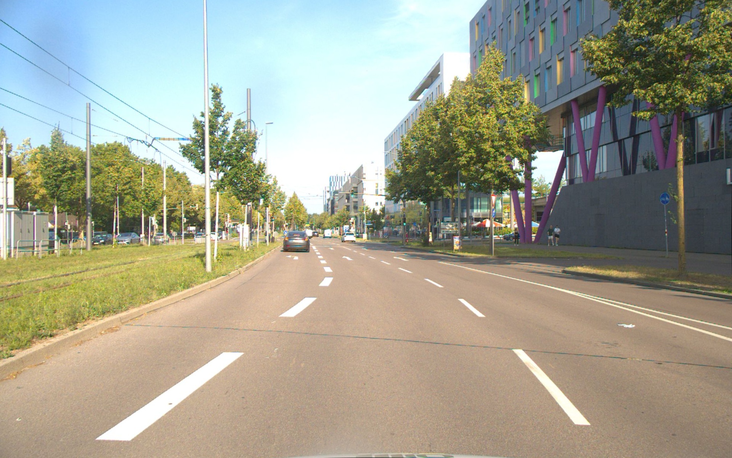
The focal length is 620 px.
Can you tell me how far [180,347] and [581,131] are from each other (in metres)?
48.8

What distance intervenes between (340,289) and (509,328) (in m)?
6.35

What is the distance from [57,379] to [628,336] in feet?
23.4

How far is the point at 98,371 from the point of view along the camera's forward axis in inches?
245

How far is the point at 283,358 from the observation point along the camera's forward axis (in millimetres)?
6950

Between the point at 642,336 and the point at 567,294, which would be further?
the point at 567,294

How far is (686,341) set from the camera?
8.22 meters

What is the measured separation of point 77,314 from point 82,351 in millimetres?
1660

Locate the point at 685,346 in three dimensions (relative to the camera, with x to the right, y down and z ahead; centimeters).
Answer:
(403, 149, 793)

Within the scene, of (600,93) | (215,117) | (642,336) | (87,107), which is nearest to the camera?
(642,336)

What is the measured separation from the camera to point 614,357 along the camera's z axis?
7.21 meters

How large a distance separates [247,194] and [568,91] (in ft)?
99.3

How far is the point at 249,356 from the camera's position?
6958 mm

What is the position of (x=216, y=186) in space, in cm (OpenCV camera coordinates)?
(-596, -140, 2364)

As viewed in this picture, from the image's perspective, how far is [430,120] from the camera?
4796 cm

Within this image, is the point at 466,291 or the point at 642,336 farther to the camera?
the point at 466,291

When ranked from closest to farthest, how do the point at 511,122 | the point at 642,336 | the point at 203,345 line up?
the point at 203,345 < the point at 642,336 < the point at 511,122

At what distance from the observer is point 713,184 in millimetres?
34017

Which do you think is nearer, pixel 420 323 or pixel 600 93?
pixel 420 323

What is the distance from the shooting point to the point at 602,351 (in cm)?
747

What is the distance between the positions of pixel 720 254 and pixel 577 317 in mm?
25093

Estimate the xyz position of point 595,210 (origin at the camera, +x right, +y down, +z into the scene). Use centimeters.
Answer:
(1735, -112, 4785)

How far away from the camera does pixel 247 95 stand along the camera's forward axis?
135 ft
